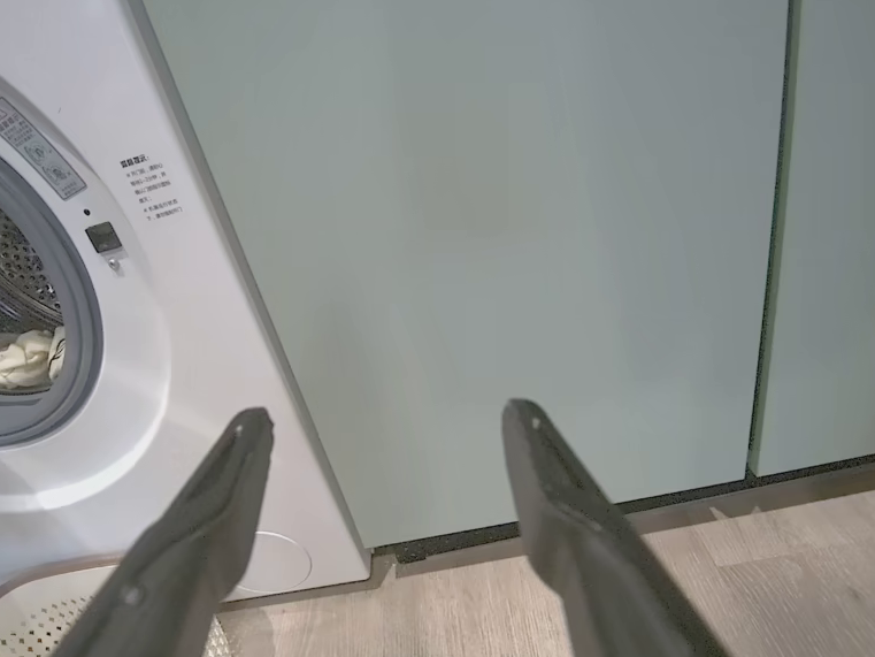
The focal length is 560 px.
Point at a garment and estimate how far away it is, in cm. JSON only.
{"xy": [6, 363], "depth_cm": 60.9}
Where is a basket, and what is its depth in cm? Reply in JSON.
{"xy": [16, 629], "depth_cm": 63.6}
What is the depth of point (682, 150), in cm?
40.8
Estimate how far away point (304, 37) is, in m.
0.36
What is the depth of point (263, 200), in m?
0.42
